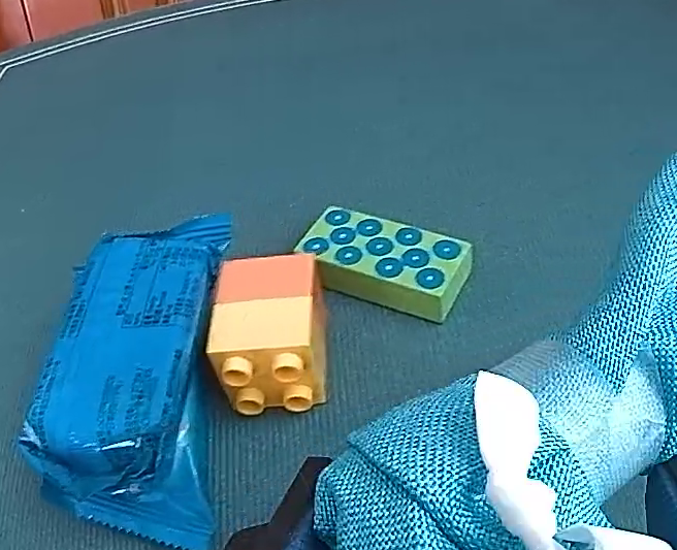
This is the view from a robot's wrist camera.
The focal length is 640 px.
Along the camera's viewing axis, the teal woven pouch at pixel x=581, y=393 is 9.4 centimetres out.
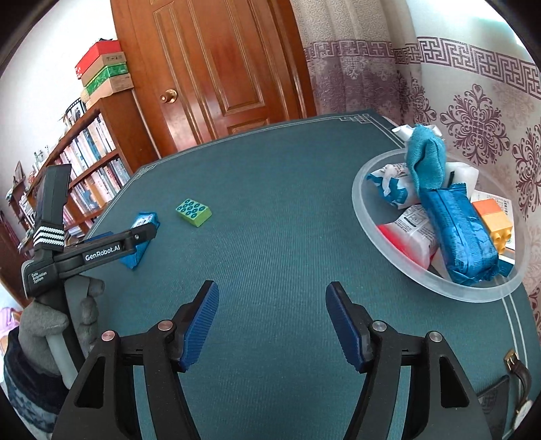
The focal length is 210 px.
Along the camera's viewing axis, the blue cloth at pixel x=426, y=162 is 14.0 centimetres out.
